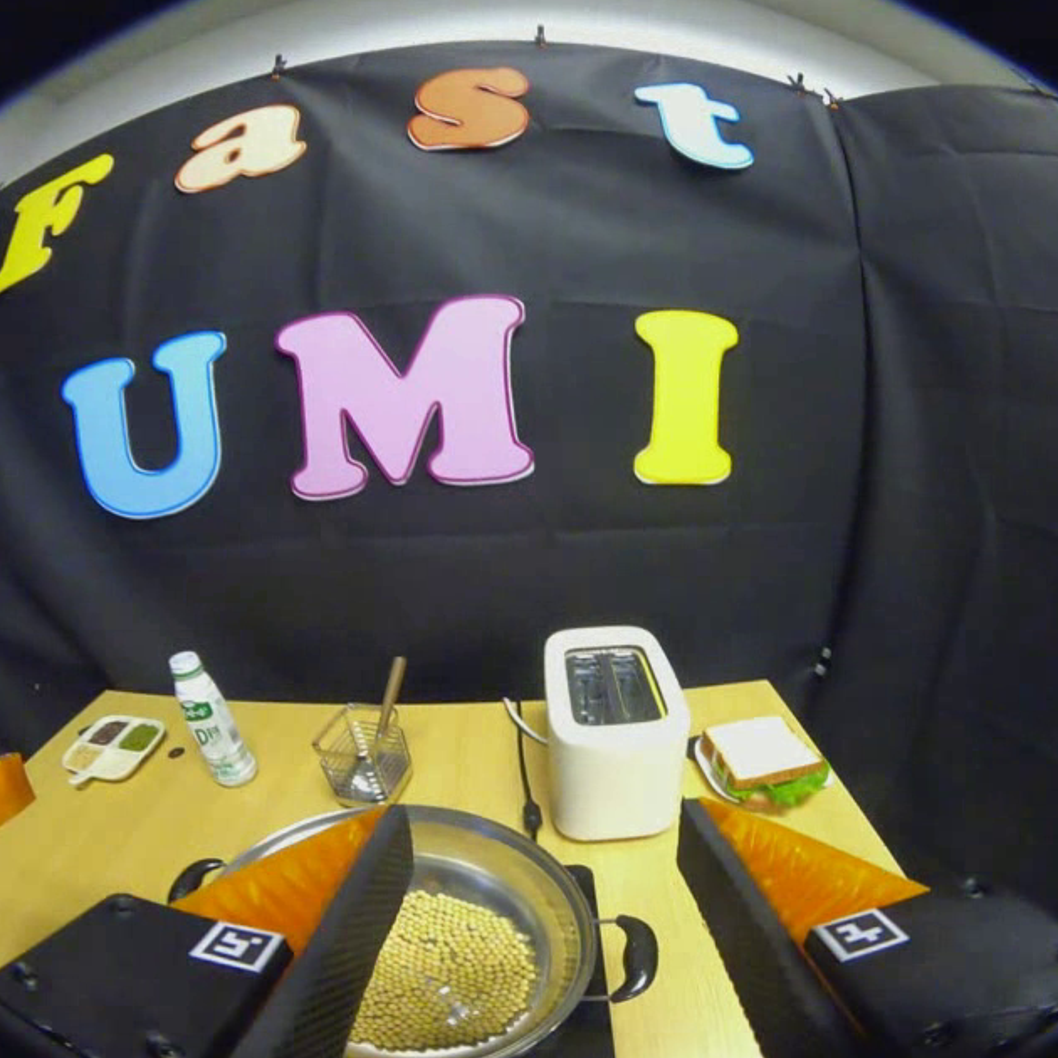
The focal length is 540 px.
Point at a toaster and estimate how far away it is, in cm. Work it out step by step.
Pixel: (613, 731)
Endpoints: (544, 735), (689, 732)
Size in the image = √((689 - 544)² + (735 - 732)²) = 145 px
True size ≈ 12.4 cm
Distance from the camera = focal length × true size / size in the image = 540 × 12.4 / 145 = 46.2 cm
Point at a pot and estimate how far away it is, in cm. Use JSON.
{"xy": [536, 899], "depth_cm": 32.2}
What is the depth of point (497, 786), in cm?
59.3
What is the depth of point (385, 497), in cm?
82.0
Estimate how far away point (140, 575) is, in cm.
75.4
